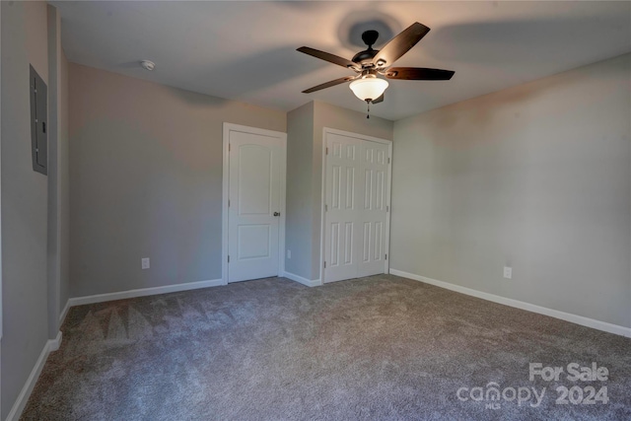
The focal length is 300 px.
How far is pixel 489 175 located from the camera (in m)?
3.43

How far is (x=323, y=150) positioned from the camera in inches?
152

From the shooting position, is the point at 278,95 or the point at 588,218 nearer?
the point at 588,218

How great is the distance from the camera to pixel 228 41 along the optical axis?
2.43 metres

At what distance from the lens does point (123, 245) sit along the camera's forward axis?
317cm

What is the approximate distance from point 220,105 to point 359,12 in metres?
2.29

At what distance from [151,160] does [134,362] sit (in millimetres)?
2160

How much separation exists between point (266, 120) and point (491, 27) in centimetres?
278

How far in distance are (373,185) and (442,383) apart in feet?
9.73

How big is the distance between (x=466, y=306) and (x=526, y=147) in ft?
5.89

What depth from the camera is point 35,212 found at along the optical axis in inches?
69.5

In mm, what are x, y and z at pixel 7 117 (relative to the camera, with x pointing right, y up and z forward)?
(-1430, 430, 1374)

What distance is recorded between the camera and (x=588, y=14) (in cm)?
199

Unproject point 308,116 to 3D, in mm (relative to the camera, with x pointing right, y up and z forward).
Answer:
(-97, 1227, 3877)

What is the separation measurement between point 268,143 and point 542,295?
3.64 meters

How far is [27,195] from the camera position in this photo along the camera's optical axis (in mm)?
1624

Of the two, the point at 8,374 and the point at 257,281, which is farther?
the point at 257,281

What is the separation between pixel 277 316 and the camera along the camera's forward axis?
279 cm

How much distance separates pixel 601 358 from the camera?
2135 mm

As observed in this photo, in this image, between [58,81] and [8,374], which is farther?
[58,81]

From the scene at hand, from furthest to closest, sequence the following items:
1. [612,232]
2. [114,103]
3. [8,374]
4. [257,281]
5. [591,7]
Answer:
1. [257,281]
2. [114,103]
3. [612,232]
4. [591,7]
5. [8,374]

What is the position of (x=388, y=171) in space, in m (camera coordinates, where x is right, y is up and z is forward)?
(1.13, 0.61, 4.57)

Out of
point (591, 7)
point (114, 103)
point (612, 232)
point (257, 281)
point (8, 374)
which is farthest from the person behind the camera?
point (257, 281)
